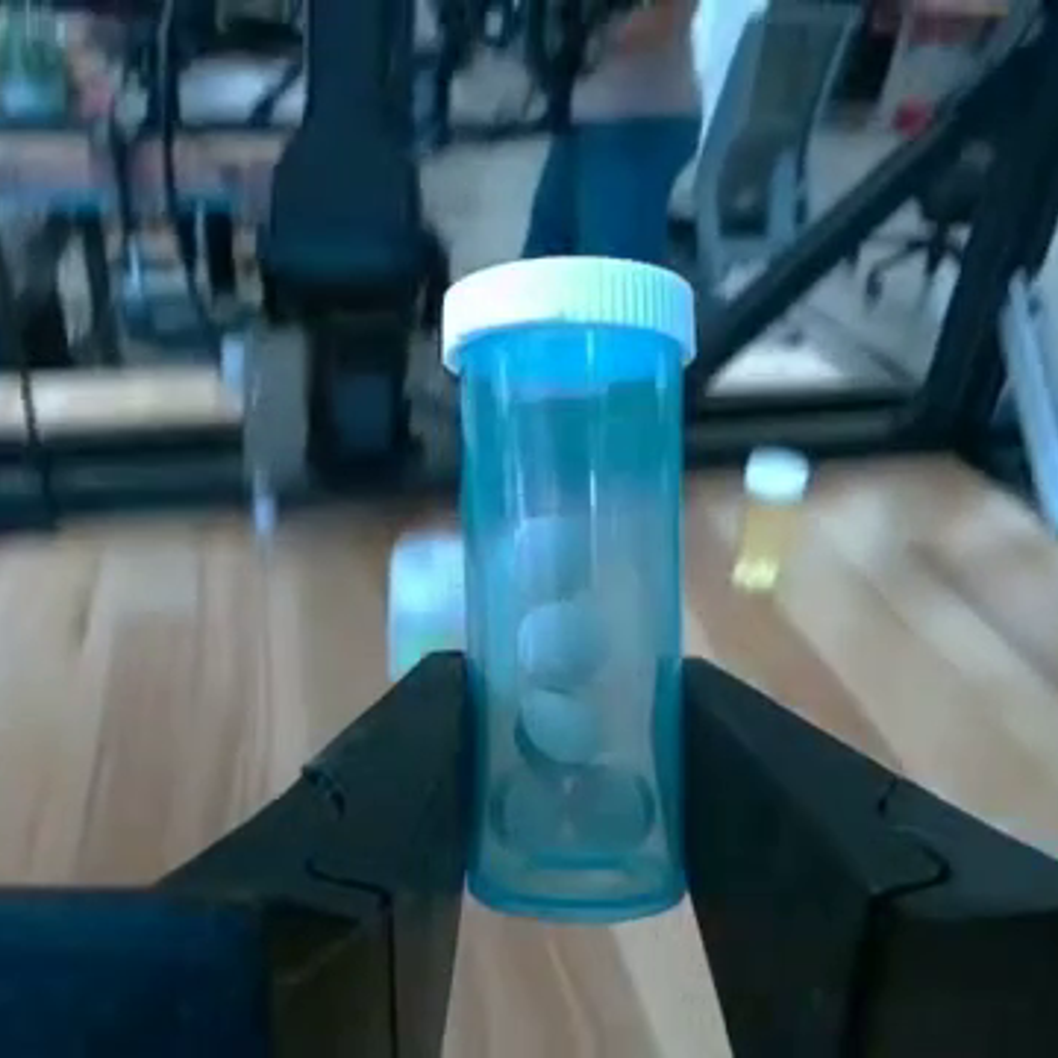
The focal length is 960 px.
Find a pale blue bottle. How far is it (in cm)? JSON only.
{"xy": [568, 589], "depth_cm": 9.1}
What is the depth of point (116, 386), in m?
0.595
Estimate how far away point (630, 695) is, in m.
0.091
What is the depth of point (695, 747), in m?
0.091
